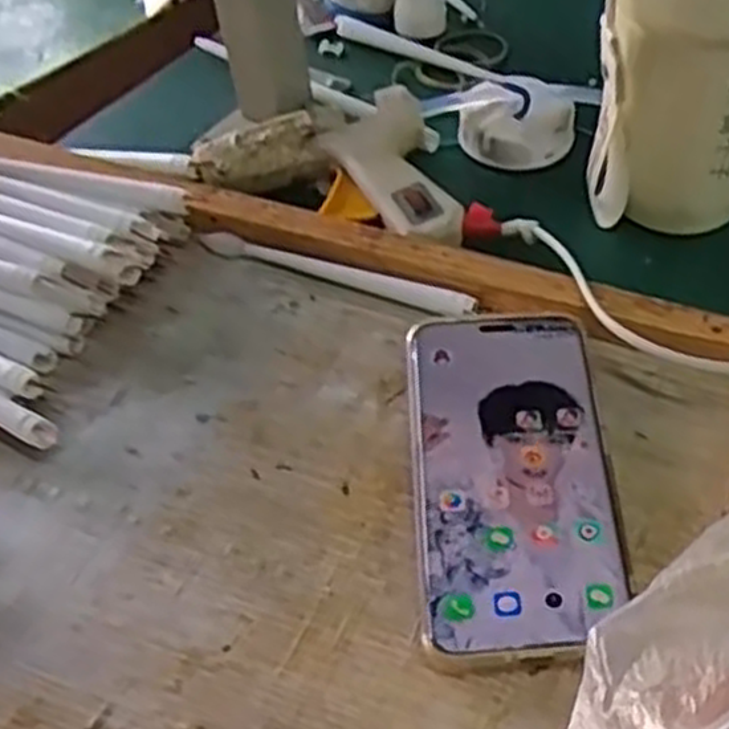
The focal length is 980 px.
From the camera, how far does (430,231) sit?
19.43 inches

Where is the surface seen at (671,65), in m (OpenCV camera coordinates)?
(0.136, -0.131, 0.437)

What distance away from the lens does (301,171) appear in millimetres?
541

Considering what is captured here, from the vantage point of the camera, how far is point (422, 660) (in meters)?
0.344

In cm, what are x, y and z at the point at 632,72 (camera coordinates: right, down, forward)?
(12.2, -13.1, 44.8)

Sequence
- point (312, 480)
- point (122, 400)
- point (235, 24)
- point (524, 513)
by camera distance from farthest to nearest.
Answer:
point (235, 24) > point (122, 400) > point (312, 480) > point (524, 513)

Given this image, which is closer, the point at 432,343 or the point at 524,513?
the point at 524,513

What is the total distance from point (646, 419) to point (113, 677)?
23.7 cm

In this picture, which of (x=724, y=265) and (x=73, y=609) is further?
(x=724, y=265)

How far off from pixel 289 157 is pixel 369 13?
171 mm

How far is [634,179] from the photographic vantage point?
487 millimetres

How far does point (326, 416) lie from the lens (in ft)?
1.417

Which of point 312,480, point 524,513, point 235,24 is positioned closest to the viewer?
point 524,513

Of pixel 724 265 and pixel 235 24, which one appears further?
pixel 235 24

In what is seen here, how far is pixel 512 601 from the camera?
345 mm

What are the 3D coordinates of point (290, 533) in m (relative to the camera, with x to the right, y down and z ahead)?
(-0.029, 0.067, 0.391)

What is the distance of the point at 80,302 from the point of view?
465 millimetres

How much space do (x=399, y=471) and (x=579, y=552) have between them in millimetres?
87

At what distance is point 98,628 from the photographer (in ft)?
1.209

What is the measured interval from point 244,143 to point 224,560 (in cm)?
24.7

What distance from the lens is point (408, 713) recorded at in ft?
1.094

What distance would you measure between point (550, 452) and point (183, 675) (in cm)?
16.3

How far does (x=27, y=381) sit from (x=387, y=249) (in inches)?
6.71
